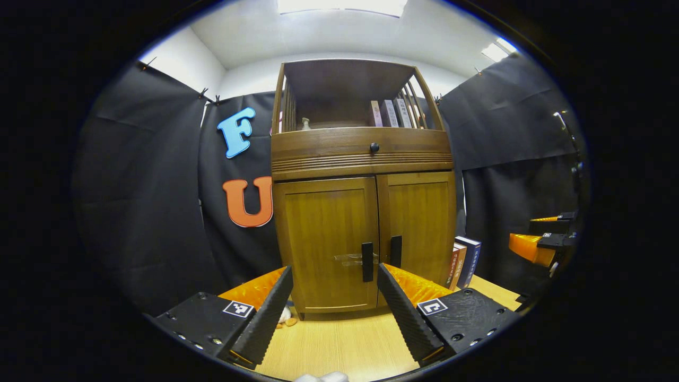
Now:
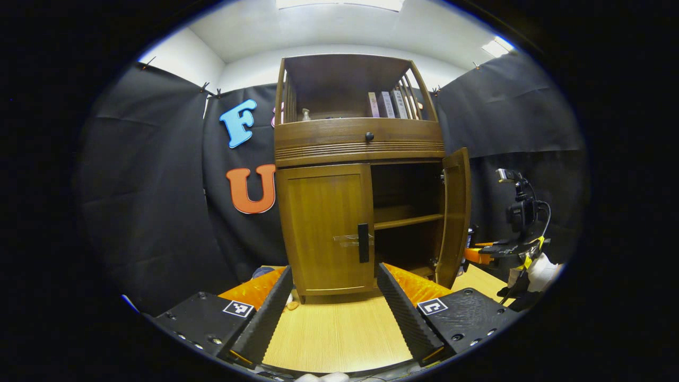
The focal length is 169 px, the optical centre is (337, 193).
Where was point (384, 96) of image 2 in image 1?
[387, 105]
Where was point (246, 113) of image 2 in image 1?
[244, 122]
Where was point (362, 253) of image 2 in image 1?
[366, 272]
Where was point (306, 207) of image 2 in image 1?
[305, 224]
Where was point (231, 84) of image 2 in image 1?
[231, 91]
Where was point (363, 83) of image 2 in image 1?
[365, 90]
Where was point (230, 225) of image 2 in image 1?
[226, 238]
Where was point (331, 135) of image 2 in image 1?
[332, 145]
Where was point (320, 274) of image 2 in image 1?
[320, 293]
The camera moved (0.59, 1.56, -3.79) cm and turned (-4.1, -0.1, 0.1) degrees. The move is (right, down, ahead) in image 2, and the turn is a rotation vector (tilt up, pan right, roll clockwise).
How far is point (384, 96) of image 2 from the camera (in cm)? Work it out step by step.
Match in image 1: (387, 105)
Lens distortion: too large to triangulate
Estimated depth ≈ 64.3 cm
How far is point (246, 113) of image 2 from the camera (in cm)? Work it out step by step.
Match in image 1: (244, 122)
Lens distortion: too large to triangulate
Estimated depth ≈ 82.7 cm
